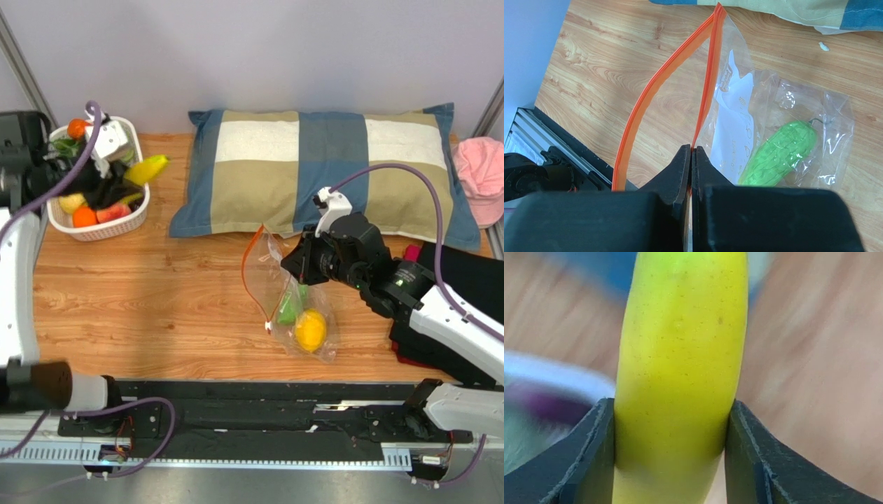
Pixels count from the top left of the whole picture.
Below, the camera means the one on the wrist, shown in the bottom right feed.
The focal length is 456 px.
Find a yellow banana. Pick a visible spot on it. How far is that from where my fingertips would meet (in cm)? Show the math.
Where the fingertips would meet: at (673, 416), depth ≈ 14.9 cm
Yellow banana: at (684, 311), depth ≈ 11.1 cm
Forward = object depth - fingertip depth = 11.1 - 14.9 = -3.8 cm
Right of the fingertips ≈ 0.3 cm
Down from the fingertips ≈ -3.0 cm
Total distance = √(forward² + right² + down²) = √((-3.8)² + 0.3² + (-3.0)²) = 4.9 cm
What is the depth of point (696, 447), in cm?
12.8
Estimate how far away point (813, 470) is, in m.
0.09
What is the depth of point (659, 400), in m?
0.12
